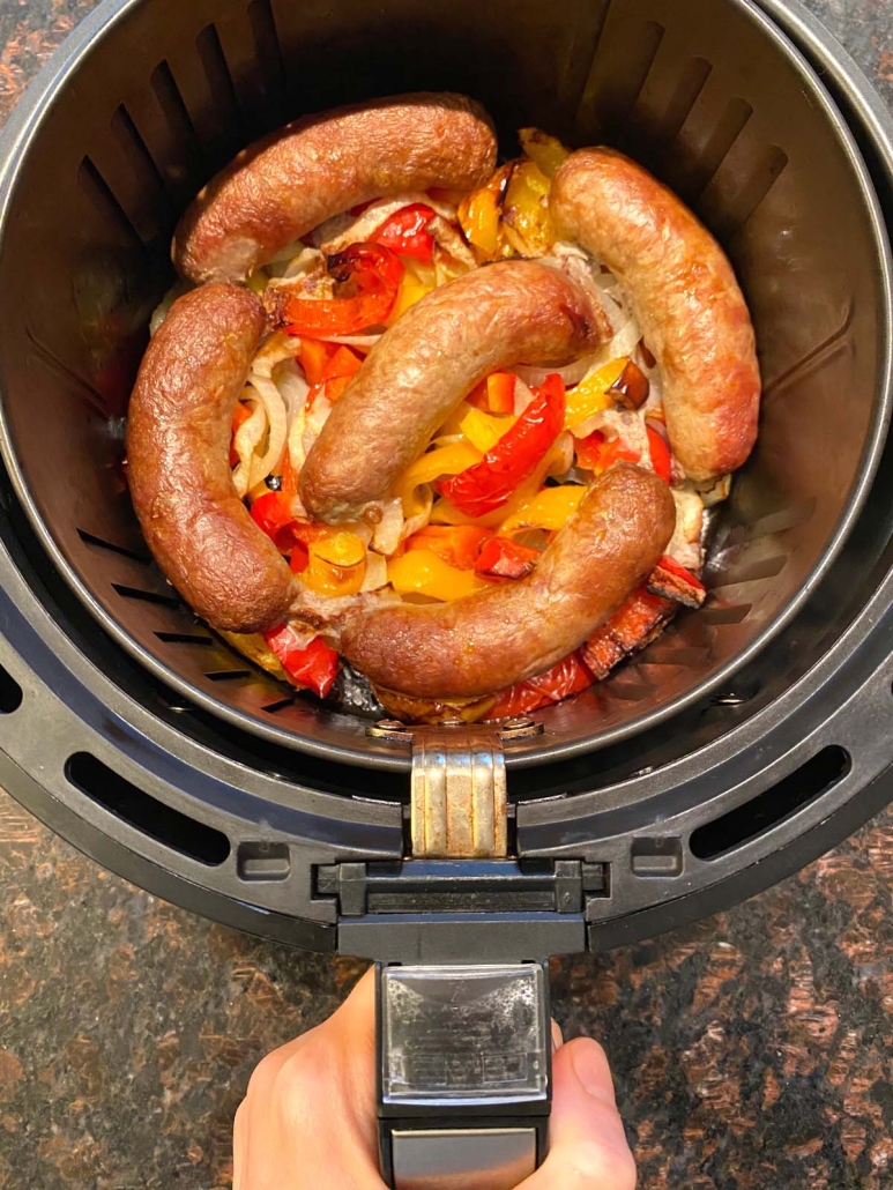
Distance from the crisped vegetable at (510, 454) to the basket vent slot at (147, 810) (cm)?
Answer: 15.5 centimeters
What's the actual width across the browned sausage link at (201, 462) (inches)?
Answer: 1.2 inches
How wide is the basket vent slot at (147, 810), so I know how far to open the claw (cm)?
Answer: 1.0 centimeters
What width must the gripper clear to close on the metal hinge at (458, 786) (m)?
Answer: 0.024 meters
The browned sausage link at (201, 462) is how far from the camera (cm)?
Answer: 35.6 centimeters
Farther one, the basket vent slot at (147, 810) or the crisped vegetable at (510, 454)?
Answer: the crisped vegetable
